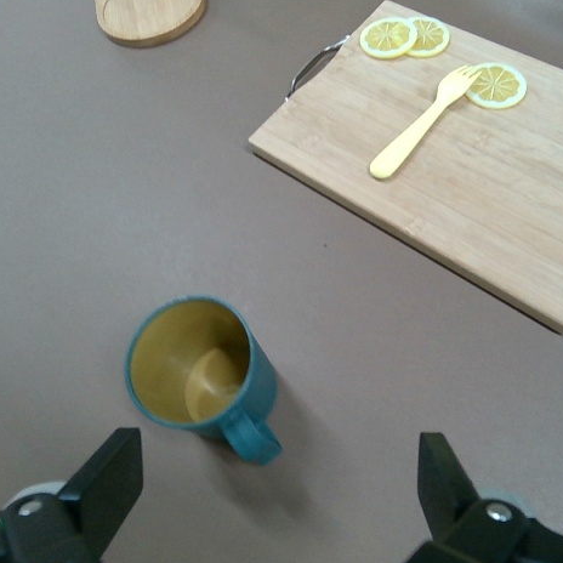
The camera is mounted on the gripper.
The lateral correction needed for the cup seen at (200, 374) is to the left.
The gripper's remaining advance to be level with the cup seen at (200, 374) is 212 millimeters.
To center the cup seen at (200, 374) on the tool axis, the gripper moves 78 millimeters left and 33 millimeters down.
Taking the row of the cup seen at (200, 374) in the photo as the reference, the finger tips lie below it.
